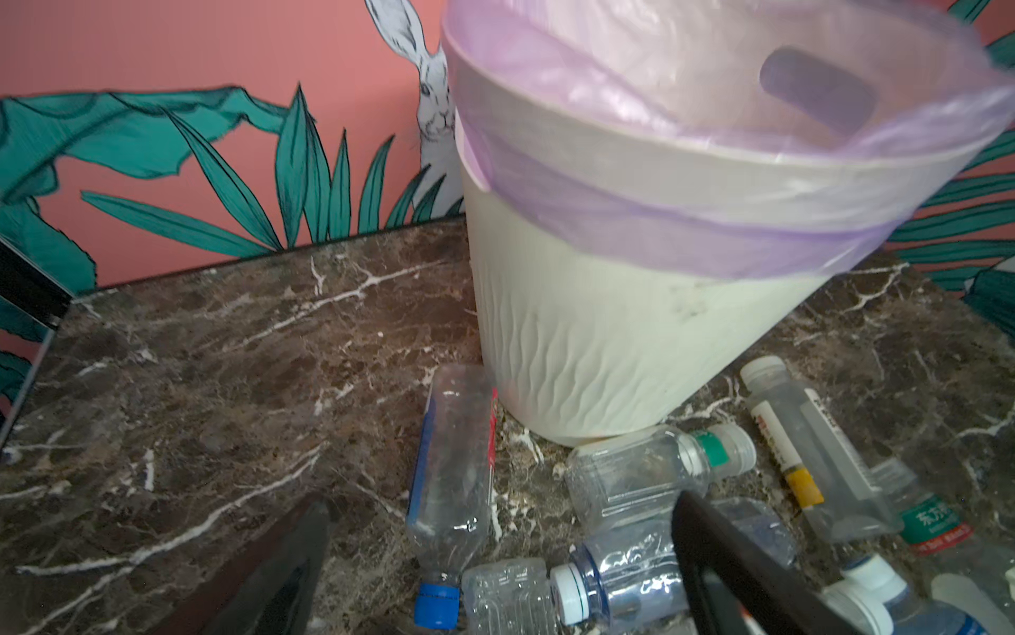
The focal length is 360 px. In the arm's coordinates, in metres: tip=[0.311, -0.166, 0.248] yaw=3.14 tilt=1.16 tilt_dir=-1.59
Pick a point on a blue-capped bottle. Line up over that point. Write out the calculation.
Blue-capped bottle: at (449, 483)
Going straight down, the gripper lands at: (482, 581)
Error right in the picture ≈ -0.026 m
Error up in the picture ≈ 0.057 m
Picture right, in the arm's axes = (cos(yaw), sin(yaw)) = (cos(3.14), sin(3.14)) = (-1.000, 0.002)
Picture up, in the arm's axes = (-sin(yaw), cos(yaw)) = (-0.002, -1.000)
Move = error right × picture right + error up × picture up = -0.026 × (-1.000, 0.002) + 0.057 × (-0.002, -1.000) = (0.026, -0.057) m
New position = tip + move = (0.311, -0.166) + (0.026, -0.057) = (0.337, -0.223) m
Distance to move = √(0.026² + (-0.057)²) = 0.063 m
Lined up before moving (within 0.02 m)? 0.063 ≥ 0.02, so no
